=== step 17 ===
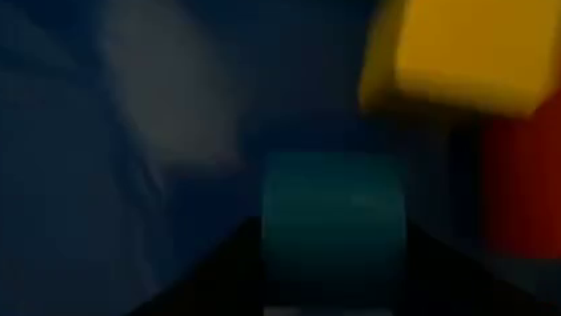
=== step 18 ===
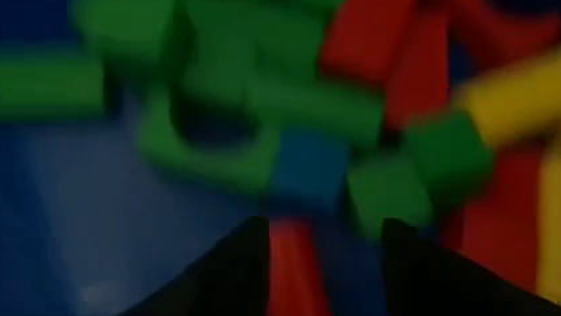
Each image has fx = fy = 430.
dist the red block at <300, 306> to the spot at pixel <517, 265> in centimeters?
~8.4cm

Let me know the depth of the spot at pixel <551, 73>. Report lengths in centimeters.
~18.4cm

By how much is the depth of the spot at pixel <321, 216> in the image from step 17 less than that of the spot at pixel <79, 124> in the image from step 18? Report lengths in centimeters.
12.2cm

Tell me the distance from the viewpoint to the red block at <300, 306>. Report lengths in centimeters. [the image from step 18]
~15.8cm

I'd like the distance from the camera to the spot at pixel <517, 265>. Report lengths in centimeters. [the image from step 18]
~16.2cm

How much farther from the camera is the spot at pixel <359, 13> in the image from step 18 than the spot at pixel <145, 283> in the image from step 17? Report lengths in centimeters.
5.0cm

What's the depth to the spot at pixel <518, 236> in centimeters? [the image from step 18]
~16.5cm

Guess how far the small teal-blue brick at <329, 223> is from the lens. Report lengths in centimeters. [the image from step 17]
~8.8cm

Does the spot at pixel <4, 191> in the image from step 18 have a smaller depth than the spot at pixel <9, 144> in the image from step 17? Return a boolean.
false

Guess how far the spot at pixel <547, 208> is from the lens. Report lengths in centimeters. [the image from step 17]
~10.6cm

